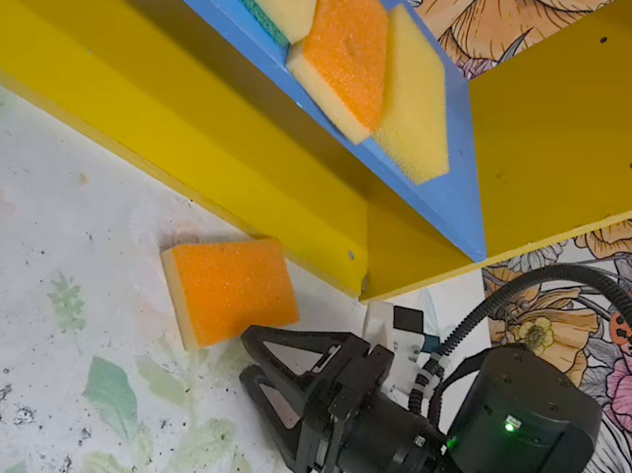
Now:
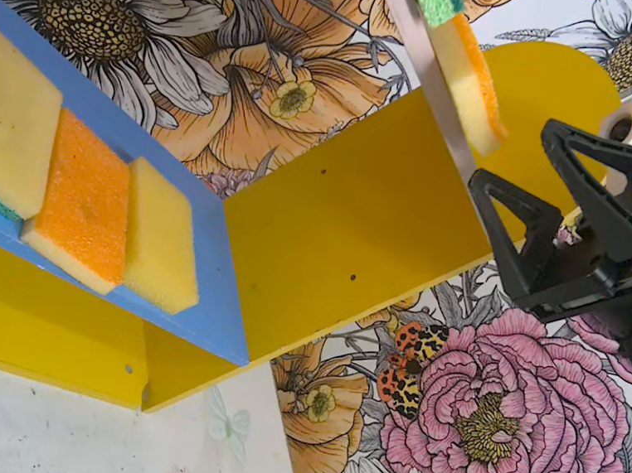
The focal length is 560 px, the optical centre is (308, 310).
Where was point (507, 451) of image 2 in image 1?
out of view
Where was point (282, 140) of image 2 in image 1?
[538, 21]
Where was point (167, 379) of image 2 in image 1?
[387, 271]
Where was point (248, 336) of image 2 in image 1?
[487, 229]
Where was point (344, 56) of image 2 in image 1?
out of view
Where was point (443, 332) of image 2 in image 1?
out of view
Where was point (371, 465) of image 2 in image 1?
hidden
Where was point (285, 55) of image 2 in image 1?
out of view
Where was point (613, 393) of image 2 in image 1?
out of view
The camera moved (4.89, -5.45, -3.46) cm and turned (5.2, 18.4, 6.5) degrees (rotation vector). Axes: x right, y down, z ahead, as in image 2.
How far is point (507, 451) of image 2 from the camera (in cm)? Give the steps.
Same point in image 1: out of view, so can't triangulate
Depth: about 83.8 cm
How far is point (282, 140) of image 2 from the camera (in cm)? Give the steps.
Same point in image 1: (538, 21)
Lens distortion: small, but non-square pixels can throw off triangulation
Depth: about 79.1 cm
